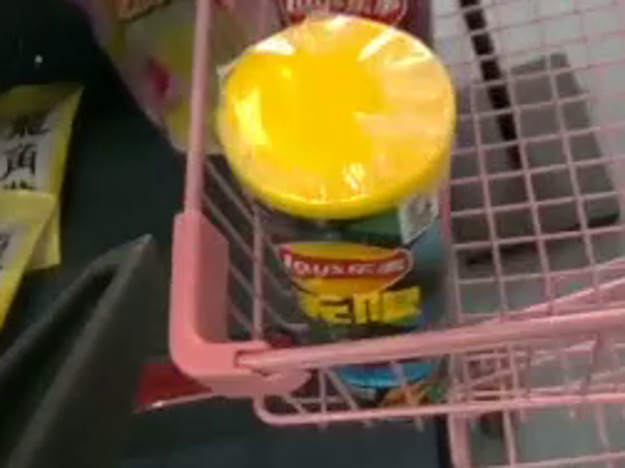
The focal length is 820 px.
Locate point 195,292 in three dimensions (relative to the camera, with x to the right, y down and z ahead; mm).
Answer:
(-46, 25, 342)

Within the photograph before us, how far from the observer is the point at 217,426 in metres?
1.010

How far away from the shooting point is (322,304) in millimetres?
297

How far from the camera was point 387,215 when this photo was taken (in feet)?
0.776

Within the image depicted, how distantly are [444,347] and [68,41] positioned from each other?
22.20 inches

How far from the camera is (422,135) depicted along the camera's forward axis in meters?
0.230

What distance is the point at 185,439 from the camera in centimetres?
102.1

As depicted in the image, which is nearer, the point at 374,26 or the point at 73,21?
the point at 374,26

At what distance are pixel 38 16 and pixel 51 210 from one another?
165mm

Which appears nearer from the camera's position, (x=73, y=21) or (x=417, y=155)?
(x=417, y=155)

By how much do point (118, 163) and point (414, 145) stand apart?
0.526 m

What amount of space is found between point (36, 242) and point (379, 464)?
1.469ft

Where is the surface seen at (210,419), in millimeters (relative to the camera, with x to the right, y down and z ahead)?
(-123, 231, 1019)

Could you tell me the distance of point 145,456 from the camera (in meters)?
1.036

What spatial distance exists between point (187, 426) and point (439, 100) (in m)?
0.858

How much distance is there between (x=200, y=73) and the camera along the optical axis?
40.7cm

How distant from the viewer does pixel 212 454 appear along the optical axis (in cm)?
99.7

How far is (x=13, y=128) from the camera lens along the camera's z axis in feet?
2.508

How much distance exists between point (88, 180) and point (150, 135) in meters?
0.064

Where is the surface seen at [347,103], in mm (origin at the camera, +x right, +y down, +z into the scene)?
(11, -37, 237)
